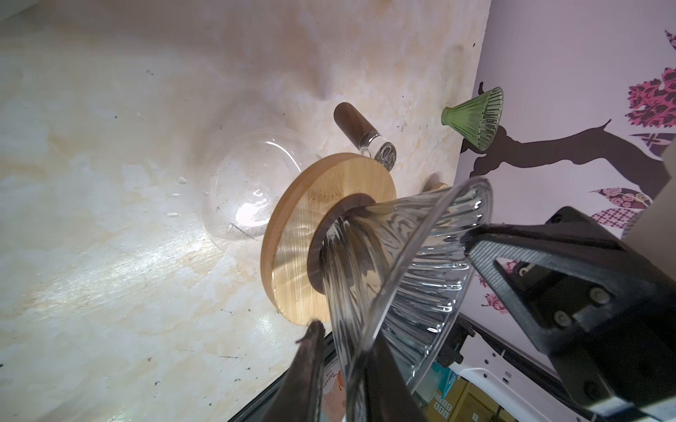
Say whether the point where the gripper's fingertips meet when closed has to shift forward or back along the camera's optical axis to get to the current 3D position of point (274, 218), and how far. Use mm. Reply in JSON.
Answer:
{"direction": "forward", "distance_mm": 20}

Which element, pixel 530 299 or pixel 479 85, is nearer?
pixel 530 299

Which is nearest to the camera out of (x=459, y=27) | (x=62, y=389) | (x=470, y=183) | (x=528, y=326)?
(x=470, y=183)

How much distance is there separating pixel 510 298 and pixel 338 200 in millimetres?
115

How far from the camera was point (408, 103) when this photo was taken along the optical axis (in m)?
0.354

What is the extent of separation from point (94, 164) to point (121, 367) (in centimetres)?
15.2

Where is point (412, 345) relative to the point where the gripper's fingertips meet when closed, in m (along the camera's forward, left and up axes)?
(0.044, -0.042, -0.028)

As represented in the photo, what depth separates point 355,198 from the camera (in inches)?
5.26

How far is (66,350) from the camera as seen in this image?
0.524 ft

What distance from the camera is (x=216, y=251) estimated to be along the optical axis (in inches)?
8.37

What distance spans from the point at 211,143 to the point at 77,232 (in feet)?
0.312

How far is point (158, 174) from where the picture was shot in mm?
166

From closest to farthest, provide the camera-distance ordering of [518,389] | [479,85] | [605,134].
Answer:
[518,389] → [605,134] → [479,85]

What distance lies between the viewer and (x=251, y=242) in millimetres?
235

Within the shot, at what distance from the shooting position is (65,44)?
123 mm

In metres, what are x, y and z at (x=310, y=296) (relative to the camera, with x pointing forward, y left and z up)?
(0.131, 0.017, -0.049)

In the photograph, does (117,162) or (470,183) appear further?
(117,162)

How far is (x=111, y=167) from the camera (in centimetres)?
14.9

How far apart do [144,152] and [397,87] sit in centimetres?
29.2

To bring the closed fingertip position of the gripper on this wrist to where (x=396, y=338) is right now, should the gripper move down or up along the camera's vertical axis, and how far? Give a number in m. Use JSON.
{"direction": "down", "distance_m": 0.026}

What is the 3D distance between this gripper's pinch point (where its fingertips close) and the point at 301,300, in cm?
3.9

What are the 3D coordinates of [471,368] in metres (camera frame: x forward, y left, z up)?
(0.374, -0.205, -0.248)

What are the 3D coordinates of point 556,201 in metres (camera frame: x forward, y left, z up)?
(0.512, -0.464, 0.000)

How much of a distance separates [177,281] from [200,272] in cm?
1.7

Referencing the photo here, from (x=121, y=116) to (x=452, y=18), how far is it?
1.442 ft

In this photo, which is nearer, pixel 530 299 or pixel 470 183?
pixel 470 183

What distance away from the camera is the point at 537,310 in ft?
0.466
